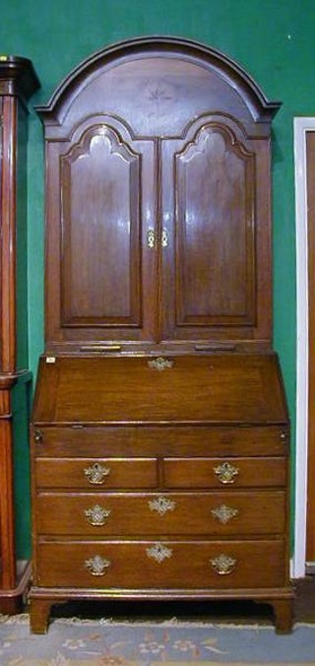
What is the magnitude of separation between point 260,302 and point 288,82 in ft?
3.27

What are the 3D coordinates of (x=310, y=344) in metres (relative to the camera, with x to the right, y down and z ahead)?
(0.69, 0.05, 2.61)

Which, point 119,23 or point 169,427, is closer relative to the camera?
point 169,427

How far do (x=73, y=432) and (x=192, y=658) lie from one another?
0.89m

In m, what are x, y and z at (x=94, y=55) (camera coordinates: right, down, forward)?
(-0.26, -1.11, 2.33)

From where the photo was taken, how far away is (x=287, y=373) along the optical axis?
8.57 feet

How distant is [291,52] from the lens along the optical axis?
2549mm

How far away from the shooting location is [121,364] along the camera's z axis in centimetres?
234

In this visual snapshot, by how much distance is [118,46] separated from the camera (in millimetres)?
2344

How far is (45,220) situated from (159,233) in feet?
1.57

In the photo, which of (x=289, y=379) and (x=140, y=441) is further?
(x=289, y=379)

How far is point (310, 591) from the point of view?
249cm

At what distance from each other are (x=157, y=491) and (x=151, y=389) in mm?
378

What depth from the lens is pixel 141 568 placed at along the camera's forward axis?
2135 millimetres

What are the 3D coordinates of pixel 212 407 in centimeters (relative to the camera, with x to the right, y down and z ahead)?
(20, 28, 217)

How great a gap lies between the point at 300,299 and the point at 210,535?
43.2 inches

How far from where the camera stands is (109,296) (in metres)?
2.41

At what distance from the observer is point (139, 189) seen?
2396 mm

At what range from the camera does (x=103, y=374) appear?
2.29 metres

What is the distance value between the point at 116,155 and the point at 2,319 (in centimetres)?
82
